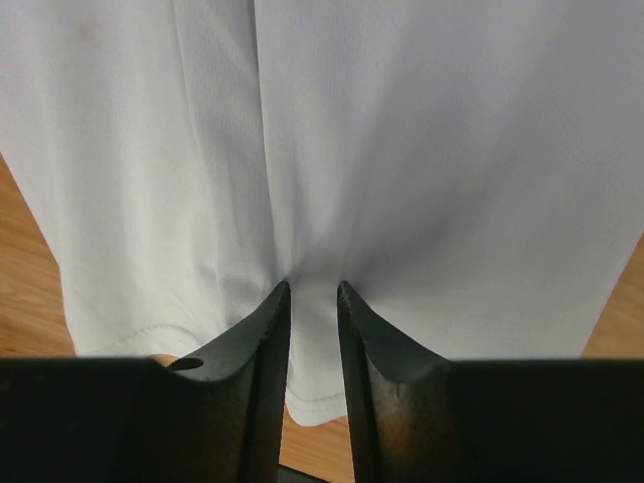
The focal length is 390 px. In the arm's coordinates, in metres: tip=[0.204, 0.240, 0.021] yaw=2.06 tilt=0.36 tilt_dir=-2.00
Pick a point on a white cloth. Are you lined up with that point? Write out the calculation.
White cloth: at (435, 153)
Going straight down, the gripper lands at: (314, 292)
Gap right in the image ≈ 0.036 m
Gap up in the image ≈ 0.058 m
Image right, in the arm's axes = (cos(yaw), sin(yaw)) = (cos(2.06), sin(2.06)) = (-0.470, 0.883)
Image up, in the arm's axes = (-sin(yaw), cos(yaw)) = (-0.883, -0.470)
Move = gap right · image right + gap up · image up = 0.036 · (-0.470, 0.883) + 0.058 · (-0.883, -0.470) = (-0.068, 0.005) m
New position = tip + move = (0.204, 0.240) + (-0.068, 0.005) = (0.136, 0.245) m
Length of the move = √((-0.068)² + 0.005²) = 0.068 m
Lined up (within 0.02 m)? 0.068 ≥ 0.02, so no
